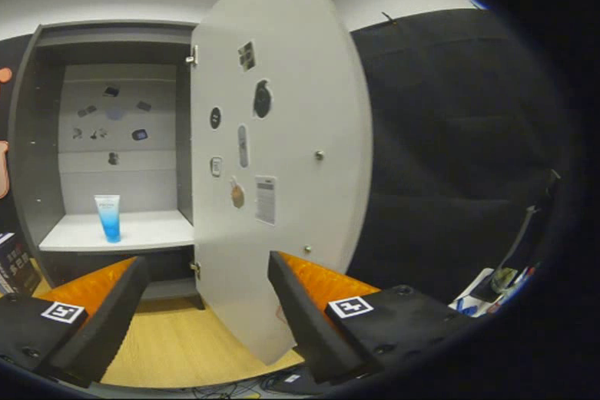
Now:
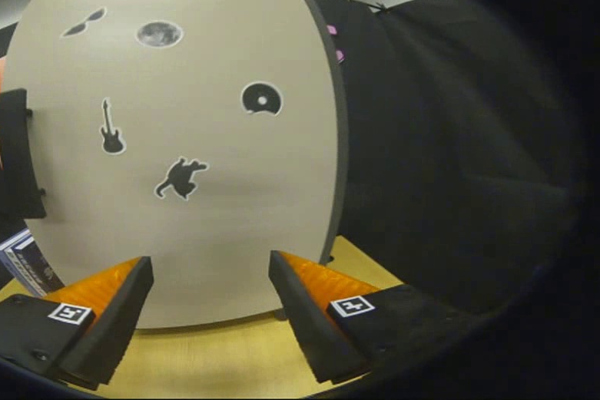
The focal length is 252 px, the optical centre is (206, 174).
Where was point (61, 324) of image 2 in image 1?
on the gripper
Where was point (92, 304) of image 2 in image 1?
on the gripper
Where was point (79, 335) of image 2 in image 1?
on the gripper
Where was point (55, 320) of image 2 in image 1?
on the gripper
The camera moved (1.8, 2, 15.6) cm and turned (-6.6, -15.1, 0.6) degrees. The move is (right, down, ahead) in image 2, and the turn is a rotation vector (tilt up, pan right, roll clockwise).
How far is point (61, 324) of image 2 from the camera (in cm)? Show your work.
In image 1: it moves with the camera, so can't triangulate
Depth by eye ≈ 6.0 cm
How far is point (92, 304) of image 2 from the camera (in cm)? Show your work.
In image 1: it moves with the camera, so can't triangulate
Depth by eye ≈ 8.5 cm
